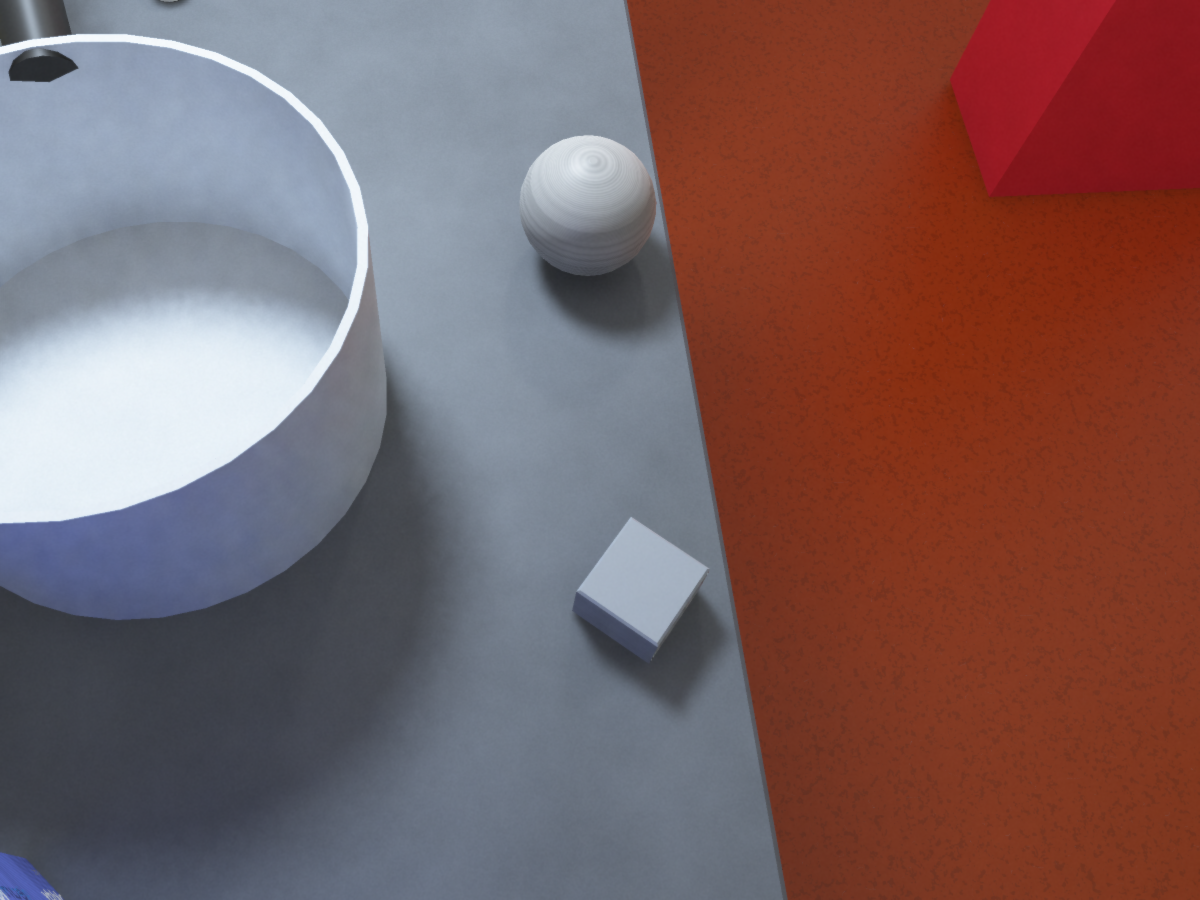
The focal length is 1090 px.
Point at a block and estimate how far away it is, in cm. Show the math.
Pixel: (639, 589)
Edge pixels: (607, 634), (669, 543)
Size in pixels = sqrt((669 - 607)^2 + (634 - 543)^2) = 110 px
True size ≈ 3.7 cm
Depth = focal length * true size / size in pixels = 1090 * 3.7 / 110 = 36.7 cm
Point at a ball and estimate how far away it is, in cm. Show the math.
Pixel: (587, 205)
Edge pixels: (539, 156), (636, 254)
Size in pixels = sqrt((636 - 539)^2 + (254 - 156)^2) = 138 px
True size ≈ 5.1 cm
Depth = focal length * true size / size in pixels = 1090 * 5.1 / 138 = 40.3 cm
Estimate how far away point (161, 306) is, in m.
0.414
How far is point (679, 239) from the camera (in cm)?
147.9
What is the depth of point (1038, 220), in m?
1.550
